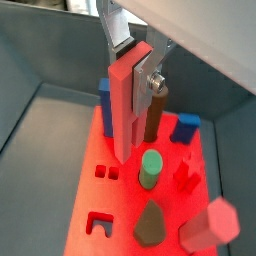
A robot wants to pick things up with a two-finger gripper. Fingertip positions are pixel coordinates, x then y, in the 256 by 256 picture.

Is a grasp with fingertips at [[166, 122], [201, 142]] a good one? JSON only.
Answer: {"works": false, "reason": "blocked"}

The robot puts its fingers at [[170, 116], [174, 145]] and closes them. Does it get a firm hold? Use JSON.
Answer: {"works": false, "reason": "blocked"}

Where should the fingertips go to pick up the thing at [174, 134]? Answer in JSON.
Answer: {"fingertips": [[169, 125], [198, 136]]}

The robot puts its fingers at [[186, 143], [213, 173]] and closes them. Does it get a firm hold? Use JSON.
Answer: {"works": false, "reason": "misses"}

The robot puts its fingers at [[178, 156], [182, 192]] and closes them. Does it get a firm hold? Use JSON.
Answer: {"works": true}

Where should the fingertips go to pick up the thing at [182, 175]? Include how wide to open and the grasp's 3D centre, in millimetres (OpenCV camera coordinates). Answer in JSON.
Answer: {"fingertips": [[173, 160], [202, 192]], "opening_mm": 59, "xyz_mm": [108, 62, 268]}

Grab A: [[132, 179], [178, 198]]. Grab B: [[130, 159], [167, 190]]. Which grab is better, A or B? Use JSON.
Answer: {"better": "B", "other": "blocked"}

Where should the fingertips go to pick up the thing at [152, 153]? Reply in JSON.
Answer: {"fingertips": [[134, 164], [164, 180]]}

